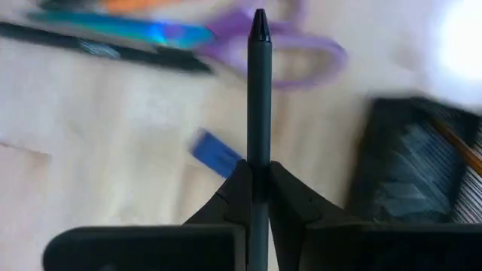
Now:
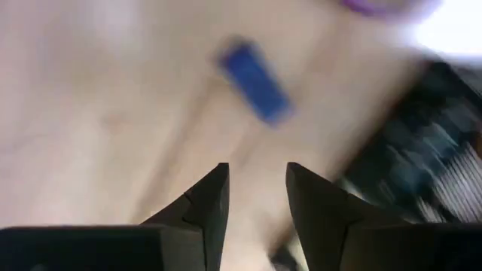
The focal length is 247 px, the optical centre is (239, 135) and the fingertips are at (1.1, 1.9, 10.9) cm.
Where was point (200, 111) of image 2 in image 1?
[190, 180]
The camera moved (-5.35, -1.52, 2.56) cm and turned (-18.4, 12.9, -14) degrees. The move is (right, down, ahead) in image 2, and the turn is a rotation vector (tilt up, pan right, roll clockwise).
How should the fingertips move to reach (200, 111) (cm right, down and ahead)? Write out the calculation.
Same point in image 1: (190, 180)
Lens distortion: small
Corrected for the turn = (190, 180) rotated by (18.4, -12.9, 14) degrees = (128, 79)
Parallax in x = 128 - 200 = -72 px
Pixels from centre = 128 - 239 = -111 px
Depth = (focal length · move right - pixels from centre · move ahead) / parallax = (247 · (-5.35) - (-111) · 2.56) / (-72) = (-1321.45 - (-284.16)) / (-72) = -1037.29 / (-72) = 14.4 cm
Right of the camera = (x - centre x) · depth / focal length = (200 - 239) · 14.4 / 247 = -2.3 cm
Down from the camera = (y - centre y) · depth / focal length = (111 - 135) · 14.4 / 247 = -1.4 cm
From the fingertips = (right, down, depth) - fingertips = (-2.3, -1.4, 14.4) - (1.1, 1.9, 10.9) = (-3.4, -3.3, 3.5) cm
Between the fingers? no
